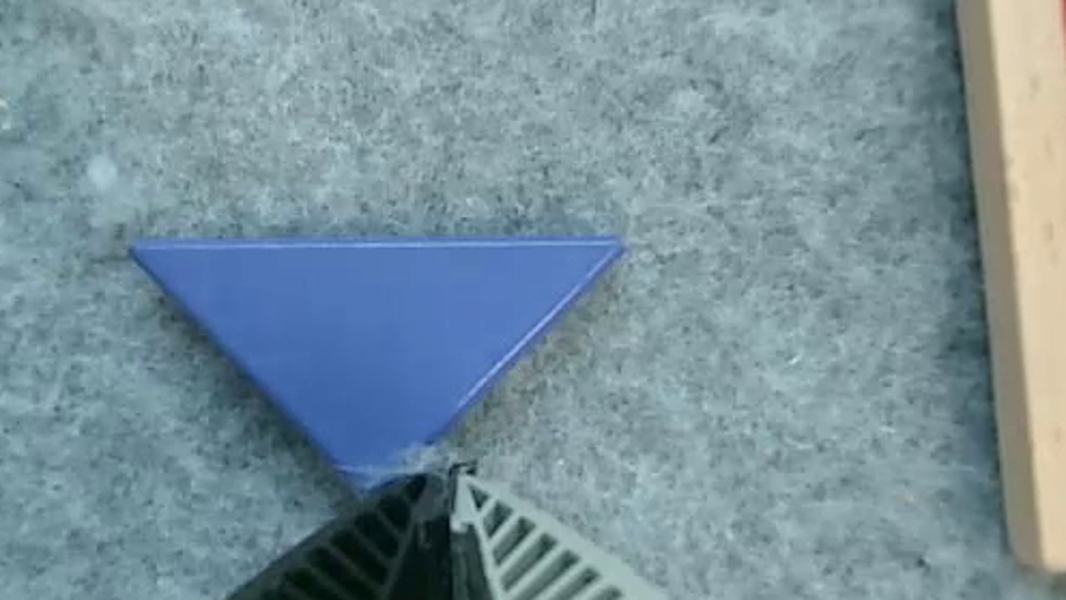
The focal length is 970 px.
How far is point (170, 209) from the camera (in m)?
0.129
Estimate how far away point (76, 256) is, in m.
0.130
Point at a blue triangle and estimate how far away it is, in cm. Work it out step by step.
Location: (379, 332)
Edge pixels: (377, 239), (379, 478)
Apparent size = sqrt((379 - 377)^2 + (478 - 239)^2) = 239 px
Actual size: about 3.0 cm
Depth = focal length * actual size / apparent size = 970 * 3.0 / 239 = 12.2 cm
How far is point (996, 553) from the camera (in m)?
0.123
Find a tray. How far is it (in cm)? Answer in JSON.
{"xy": [1021, 203], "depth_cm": 11.6}
